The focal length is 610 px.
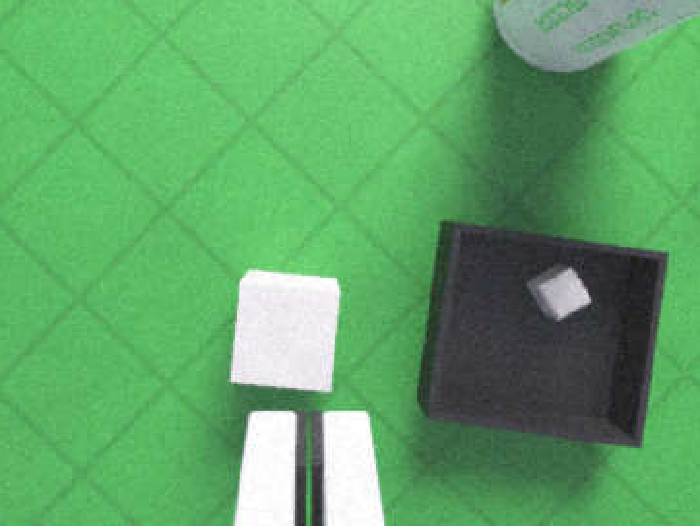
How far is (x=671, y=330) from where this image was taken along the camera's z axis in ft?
0.991

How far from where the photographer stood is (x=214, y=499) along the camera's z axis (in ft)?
0.971

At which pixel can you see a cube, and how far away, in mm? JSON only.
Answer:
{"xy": [286, 330], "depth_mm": 248}

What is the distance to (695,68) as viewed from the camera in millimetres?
289

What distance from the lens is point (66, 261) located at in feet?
0.916

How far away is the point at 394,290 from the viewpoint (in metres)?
0.291

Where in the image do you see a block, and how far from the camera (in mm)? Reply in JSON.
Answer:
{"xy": [559, 292], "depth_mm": 275}

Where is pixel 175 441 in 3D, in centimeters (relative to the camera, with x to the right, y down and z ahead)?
(-8.3, 8.3, 29.2)

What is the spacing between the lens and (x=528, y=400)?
11.73 inches

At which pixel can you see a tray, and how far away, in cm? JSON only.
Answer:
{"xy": [532, 352], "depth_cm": 29.6}

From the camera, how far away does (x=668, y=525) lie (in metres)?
0.312

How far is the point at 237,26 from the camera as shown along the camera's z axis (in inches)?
10.73
